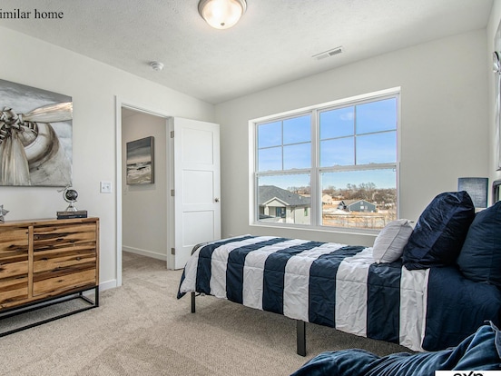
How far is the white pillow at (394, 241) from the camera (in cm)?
181.3
